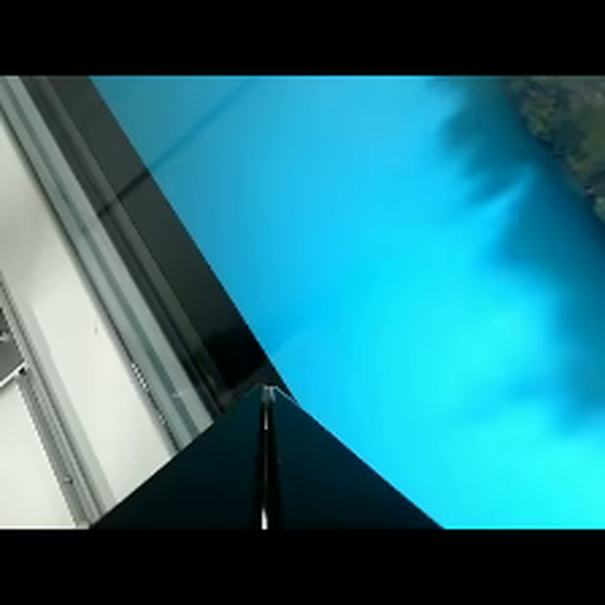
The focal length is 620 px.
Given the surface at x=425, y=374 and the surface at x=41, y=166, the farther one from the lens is the surface at x=41, y=166.
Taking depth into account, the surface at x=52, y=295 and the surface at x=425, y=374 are 15 in apart.
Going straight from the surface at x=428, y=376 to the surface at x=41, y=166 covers 19 in.
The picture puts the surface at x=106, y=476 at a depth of 22 in.
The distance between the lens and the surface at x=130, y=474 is 21 in.
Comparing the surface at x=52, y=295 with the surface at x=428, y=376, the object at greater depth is the surface at x=52, y=295.
